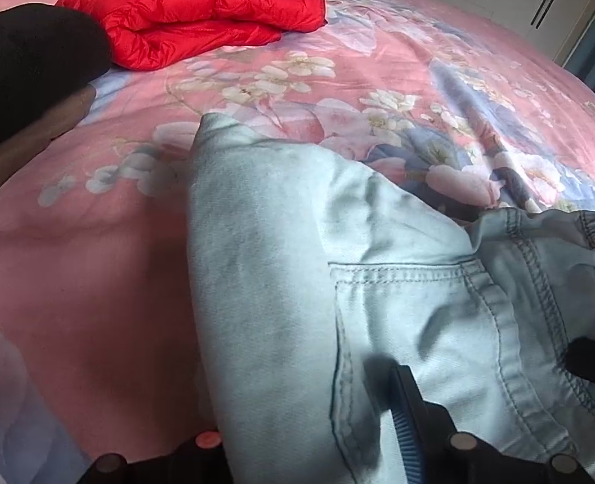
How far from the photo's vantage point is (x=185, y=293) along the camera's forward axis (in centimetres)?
13.8

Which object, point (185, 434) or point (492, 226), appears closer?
point (185, 434)

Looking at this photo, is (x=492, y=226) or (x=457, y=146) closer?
(x=492, y=226)

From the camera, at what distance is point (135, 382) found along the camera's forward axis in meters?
0.112

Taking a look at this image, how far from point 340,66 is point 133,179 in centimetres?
22.6

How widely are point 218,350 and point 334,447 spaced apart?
0.133 ft

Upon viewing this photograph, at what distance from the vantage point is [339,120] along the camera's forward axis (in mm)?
243

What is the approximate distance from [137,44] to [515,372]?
0.330 meters

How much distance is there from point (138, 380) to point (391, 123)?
0.241 metres

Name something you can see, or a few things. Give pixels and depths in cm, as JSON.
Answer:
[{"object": "floral bedspread", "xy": [56, 235], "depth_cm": 14.2}]

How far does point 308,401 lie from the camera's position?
8.2 centimetres

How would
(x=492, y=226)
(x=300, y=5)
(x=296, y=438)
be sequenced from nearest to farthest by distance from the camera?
1. (x=296, y=438)
2. (x=492, y=226)
3. (x=300, y=5)

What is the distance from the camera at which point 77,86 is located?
196 mm

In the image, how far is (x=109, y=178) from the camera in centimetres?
17.1

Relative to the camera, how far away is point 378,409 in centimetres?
10.1

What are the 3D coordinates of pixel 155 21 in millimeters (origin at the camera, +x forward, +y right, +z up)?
(221, -120, 181)

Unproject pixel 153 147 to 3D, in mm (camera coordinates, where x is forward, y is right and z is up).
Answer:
(190, -87, 58)

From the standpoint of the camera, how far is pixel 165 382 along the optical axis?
11.5cm
